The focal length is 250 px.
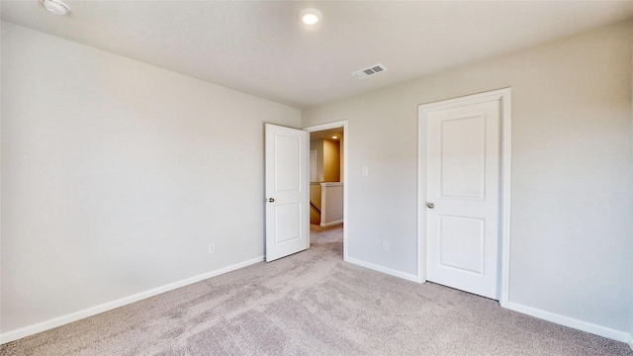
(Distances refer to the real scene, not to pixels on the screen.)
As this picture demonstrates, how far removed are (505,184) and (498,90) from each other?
2.78 ft

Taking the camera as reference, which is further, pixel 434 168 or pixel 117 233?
pixel 434 168

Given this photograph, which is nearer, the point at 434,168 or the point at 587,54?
the point at 587,54

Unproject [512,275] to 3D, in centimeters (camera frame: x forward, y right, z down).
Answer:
(218, 174, 86)

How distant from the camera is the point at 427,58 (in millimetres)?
2248

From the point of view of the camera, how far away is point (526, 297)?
2.12m

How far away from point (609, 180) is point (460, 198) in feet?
3.27

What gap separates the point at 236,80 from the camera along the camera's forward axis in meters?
2.77

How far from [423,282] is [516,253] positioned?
94cm

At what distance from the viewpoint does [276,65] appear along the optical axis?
2391mm

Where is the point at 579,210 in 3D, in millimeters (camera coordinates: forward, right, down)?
(1890, 2019, 247)

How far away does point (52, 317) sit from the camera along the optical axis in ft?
6.32

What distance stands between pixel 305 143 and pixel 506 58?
257 cm

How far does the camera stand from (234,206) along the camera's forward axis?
3123mm

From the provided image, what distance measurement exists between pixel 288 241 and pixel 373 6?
3.00m

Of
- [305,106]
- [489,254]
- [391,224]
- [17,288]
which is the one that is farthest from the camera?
[305,106]

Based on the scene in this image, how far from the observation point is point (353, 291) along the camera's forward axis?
2.54 meters

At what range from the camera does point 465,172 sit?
8.07 ft

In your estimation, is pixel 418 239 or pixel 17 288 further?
pixel 418 239

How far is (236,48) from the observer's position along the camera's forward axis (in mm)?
2080

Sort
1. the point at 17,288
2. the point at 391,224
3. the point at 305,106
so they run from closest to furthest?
the point at 17,288 < the point at 391,224 < the point at 305,106

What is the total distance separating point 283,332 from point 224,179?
185cm

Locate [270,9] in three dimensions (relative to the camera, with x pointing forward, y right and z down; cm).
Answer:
(160, -30, -110)
